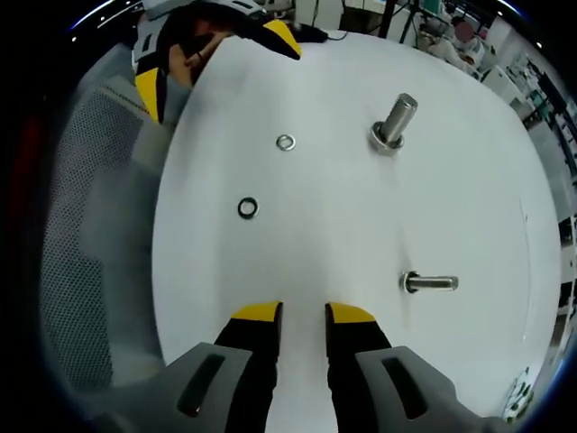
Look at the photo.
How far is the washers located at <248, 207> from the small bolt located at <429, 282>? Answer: approx. 0.155 meters
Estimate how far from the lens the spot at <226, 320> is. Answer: approx. 0.135 meters
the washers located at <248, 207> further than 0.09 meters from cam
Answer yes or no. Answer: yes
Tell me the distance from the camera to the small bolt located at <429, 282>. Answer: approx. 0.105 meters
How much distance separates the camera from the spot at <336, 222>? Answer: approx. 0.155 meters
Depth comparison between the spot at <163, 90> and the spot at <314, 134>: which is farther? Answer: the spot at <314, 134>
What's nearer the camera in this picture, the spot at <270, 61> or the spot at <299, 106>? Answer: the spot at <299, 106>
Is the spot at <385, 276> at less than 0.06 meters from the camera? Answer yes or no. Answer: no
